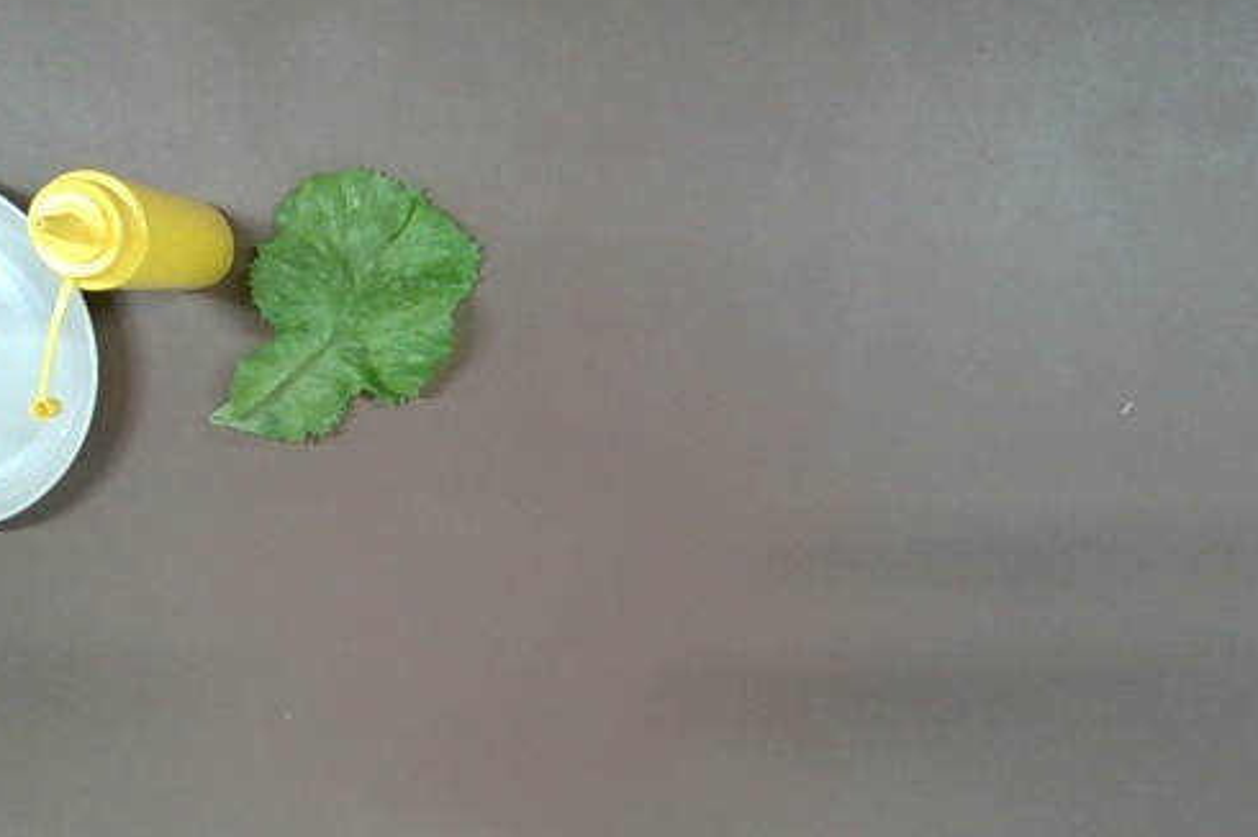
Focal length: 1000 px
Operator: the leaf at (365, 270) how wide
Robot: Probably around 10.9 cm.
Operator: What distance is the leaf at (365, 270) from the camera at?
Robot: Estimated at 52.4 cm.
